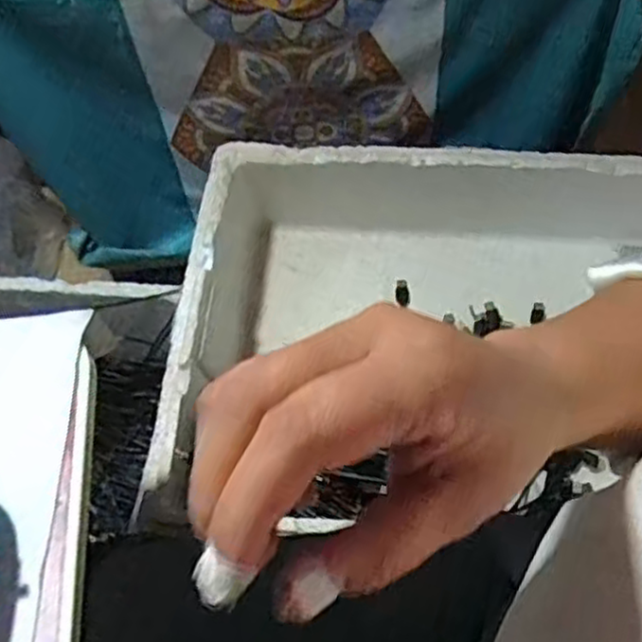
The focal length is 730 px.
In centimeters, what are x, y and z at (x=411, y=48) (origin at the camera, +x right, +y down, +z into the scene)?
(10.3, -30.6, 80.6)

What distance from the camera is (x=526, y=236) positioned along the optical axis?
888 millimetres

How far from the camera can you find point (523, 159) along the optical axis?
30.92 inches

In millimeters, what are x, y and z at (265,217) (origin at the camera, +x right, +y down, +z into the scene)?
(-65, -127, 898)

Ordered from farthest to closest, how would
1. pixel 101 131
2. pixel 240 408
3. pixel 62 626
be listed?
pixel 101 131 > pixel 62 626 > pixel 240 408

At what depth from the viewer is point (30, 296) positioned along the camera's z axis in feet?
2.895

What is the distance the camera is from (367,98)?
836 millimetres

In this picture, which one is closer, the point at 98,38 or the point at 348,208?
the point at 98,38

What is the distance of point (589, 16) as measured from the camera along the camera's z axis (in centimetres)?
77.8

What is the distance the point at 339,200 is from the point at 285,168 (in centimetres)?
8.3

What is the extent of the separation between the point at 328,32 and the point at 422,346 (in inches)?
25.19

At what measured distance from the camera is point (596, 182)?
79.3 centimetres

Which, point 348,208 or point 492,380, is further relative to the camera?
point 348,208

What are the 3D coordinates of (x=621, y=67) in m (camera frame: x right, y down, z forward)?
(0.357, -0.301, 0.823)

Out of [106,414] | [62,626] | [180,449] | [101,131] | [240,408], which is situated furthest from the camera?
[106,414]

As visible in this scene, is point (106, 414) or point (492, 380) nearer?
point (492, 380)

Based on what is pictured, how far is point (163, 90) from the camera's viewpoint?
0.804 m

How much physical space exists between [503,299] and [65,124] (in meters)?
0.531

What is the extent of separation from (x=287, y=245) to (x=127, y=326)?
214 mm

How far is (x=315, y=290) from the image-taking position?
915 millimetres

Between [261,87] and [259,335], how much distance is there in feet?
0.947

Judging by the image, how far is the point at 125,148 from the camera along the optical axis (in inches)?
33.50

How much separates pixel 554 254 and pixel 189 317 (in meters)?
0.452
